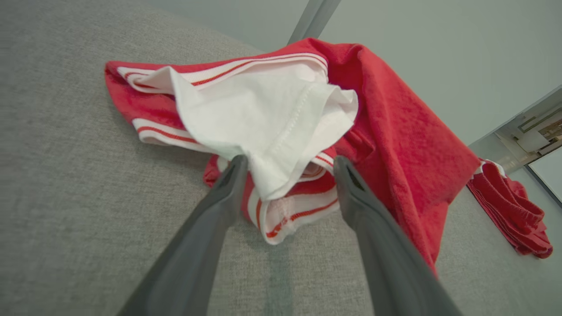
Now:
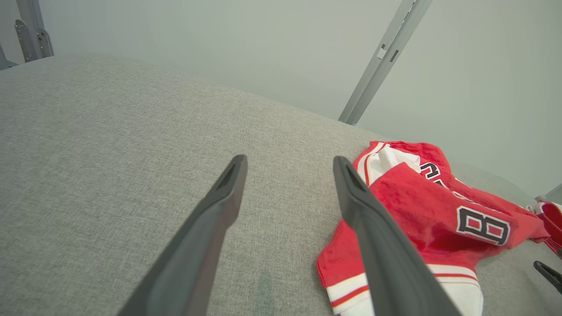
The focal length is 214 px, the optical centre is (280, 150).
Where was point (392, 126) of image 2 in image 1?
hidden
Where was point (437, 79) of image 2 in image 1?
[392, 17]
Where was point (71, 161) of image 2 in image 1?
out of view
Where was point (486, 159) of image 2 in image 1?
hidden
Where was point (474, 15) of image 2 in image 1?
out of view
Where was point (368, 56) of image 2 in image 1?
out of view
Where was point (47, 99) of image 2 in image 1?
out of view
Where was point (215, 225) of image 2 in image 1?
on the gripper
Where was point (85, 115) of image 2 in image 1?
out of view
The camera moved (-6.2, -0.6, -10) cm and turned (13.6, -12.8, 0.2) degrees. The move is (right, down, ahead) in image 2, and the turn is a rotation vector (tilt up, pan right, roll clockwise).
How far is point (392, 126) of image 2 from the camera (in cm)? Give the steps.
Same point in image 1: hidden, so can't triangulate
Depth: about 75.9 cm
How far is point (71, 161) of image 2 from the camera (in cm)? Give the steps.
Same point in image 1: out of view, so can't triangulate
Depth: about 17.5 cm
